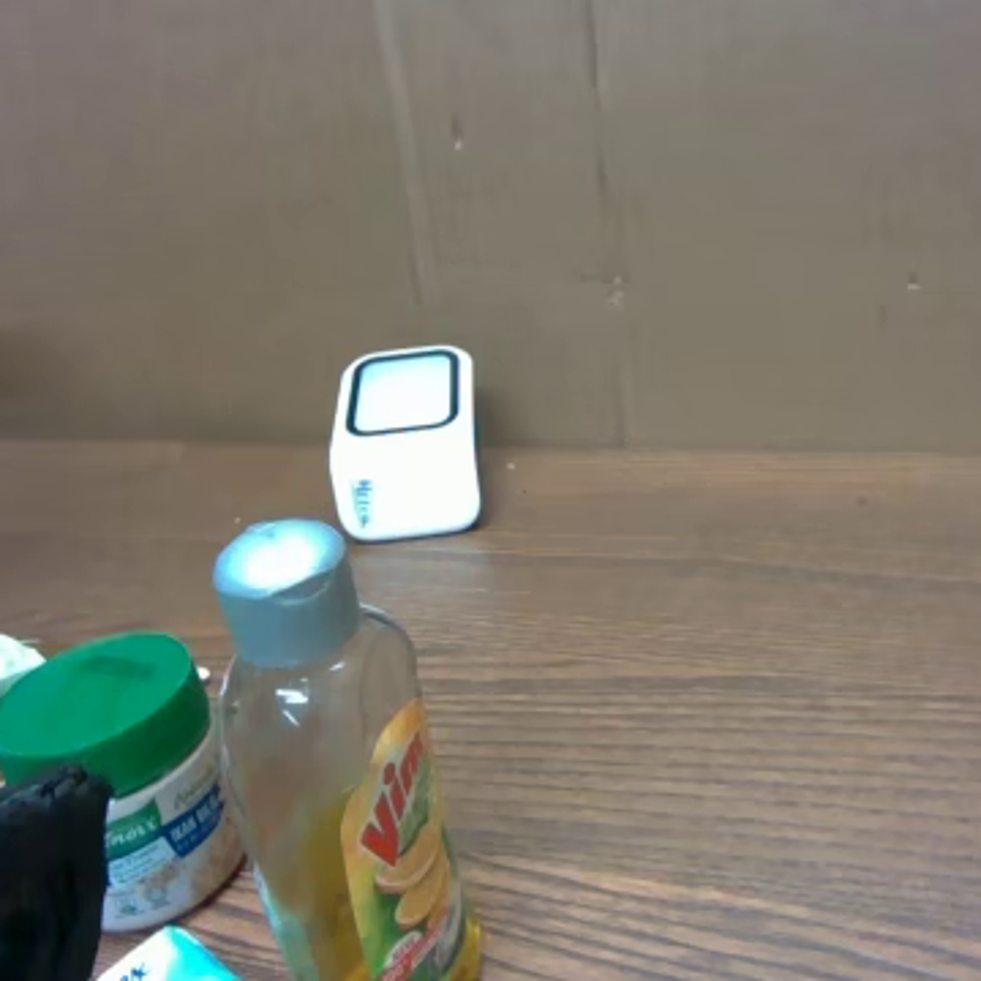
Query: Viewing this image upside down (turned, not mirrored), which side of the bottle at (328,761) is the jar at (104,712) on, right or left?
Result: right
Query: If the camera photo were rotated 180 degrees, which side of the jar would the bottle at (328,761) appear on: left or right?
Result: left
